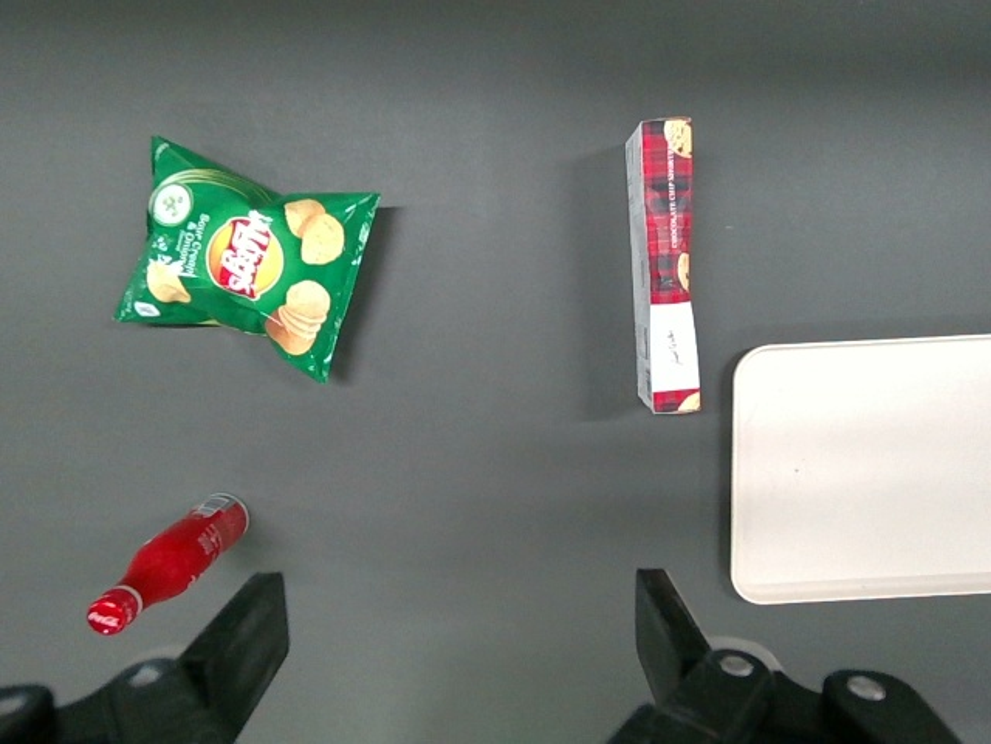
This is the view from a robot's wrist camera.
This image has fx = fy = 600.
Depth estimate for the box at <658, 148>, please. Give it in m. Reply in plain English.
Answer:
The box at <658, 148> has a depth from the camera of 0.473 meters.
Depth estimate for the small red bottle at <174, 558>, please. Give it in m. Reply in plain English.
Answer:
The small red bottle at <174, 558> has a depth from the camera of 0.473 meters.
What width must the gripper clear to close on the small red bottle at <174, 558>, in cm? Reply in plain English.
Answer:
Edge to edge, the small red bottle at <174, 558> spans 5.0 centimeters.
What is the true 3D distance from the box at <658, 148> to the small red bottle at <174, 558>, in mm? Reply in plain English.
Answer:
The distance separating the box at <658, 148> and the small red bottle at <174, 558> is roughly 503 millimeters.
